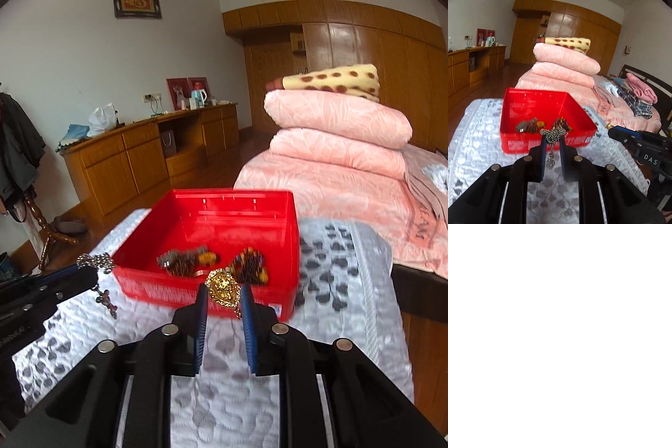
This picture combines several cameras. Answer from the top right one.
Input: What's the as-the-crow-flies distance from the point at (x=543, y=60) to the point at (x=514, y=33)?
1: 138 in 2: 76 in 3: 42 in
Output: 1
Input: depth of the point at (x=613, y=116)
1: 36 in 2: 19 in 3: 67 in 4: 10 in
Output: 1
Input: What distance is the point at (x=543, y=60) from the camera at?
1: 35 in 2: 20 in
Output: 1
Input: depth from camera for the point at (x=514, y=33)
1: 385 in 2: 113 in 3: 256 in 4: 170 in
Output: 2
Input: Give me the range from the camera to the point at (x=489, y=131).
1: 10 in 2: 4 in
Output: 1
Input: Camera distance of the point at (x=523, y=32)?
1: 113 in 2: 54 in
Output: 1
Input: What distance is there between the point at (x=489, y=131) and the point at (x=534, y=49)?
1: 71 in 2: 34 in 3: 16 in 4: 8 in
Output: 2
